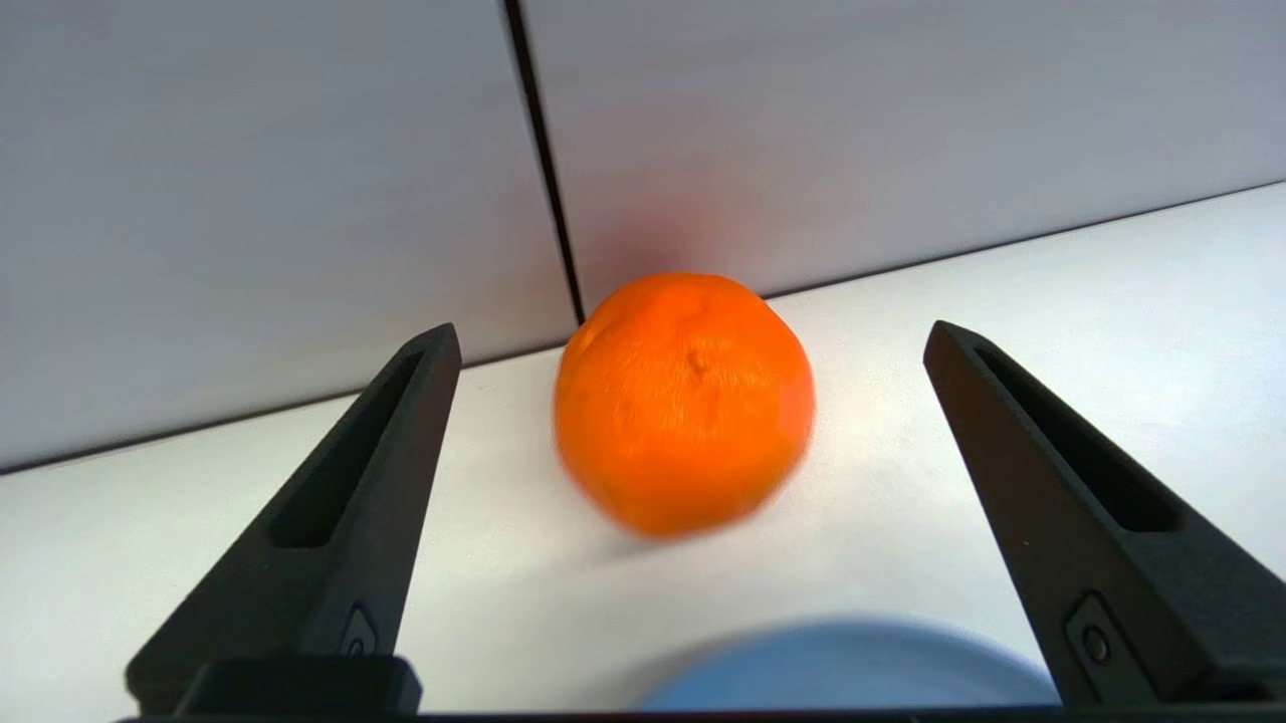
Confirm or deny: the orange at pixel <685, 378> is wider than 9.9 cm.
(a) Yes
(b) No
b
